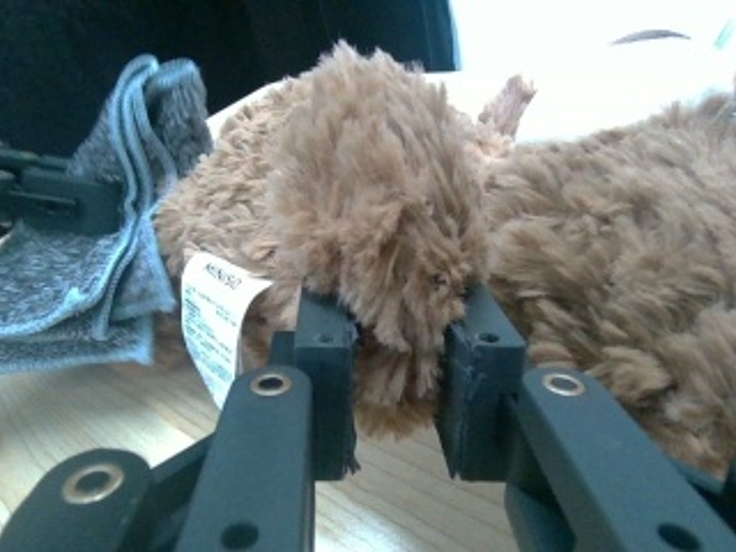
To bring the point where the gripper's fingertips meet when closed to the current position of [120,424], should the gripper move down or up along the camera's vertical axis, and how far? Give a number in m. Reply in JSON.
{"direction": "down", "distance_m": 0.065}

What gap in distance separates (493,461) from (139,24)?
54.45 inches

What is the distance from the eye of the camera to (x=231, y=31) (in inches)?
53.73

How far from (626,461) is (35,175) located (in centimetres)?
22.3

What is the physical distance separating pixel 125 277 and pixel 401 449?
0.419 feet

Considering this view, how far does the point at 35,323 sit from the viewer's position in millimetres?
180

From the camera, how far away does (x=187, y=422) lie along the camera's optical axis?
0.735 feet

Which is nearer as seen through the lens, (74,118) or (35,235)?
(35,235)

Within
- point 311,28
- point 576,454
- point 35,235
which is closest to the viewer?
point 576,454

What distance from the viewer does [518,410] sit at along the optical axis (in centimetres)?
7.2

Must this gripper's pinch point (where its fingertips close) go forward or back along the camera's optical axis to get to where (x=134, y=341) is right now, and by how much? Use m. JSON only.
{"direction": "forward", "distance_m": 0.091}

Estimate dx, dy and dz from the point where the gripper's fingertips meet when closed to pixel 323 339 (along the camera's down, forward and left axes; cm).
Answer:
(0.3, -3.6, 1.0)

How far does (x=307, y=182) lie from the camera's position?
0.302ft

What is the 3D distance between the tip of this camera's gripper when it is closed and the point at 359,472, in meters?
0.099

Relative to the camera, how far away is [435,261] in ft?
0.278

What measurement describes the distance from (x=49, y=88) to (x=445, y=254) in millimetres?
1256

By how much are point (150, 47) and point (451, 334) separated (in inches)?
54.04

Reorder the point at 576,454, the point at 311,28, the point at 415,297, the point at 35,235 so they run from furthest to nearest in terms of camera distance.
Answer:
the point at 311,28 > the point at 35,235 > the point at 415,297 > the point at 576,454

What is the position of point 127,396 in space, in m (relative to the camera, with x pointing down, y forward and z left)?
(0.061, 0.248, 0.122)

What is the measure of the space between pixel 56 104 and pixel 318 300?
49.05 inches

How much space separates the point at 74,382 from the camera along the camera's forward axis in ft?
0.875

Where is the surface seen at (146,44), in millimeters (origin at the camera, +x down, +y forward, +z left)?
(-567, 1192, 544)

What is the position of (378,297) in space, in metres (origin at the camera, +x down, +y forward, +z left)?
(0.004, 0.083, -0.002)

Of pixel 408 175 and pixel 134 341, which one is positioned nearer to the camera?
pixel 408 175

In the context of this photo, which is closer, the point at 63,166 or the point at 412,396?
the point at 412,396

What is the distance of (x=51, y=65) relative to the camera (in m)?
1.038

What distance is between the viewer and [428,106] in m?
0.094
